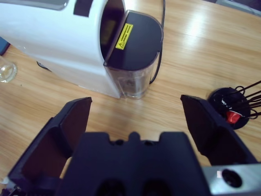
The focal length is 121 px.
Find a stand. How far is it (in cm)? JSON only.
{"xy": [232, 108], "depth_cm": 29.4}
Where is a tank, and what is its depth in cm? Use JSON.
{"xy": [134, 61], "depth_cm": 17.2}
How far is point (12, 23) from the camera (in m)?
0.16
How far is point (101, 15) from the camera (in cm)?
13.3
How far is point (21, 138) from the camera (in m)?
0.32
